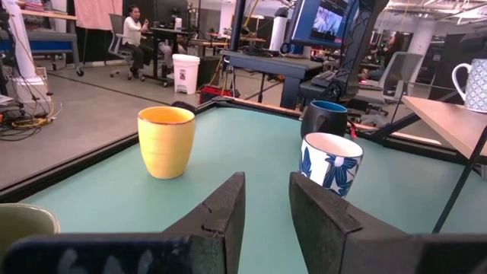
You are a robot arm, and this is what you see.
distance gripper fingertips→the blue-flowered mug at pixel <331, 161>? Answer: Roughly 22.4 cm.
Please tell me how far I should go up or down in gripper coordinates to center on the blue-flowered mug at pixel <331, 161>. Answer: 7.7 cm down.
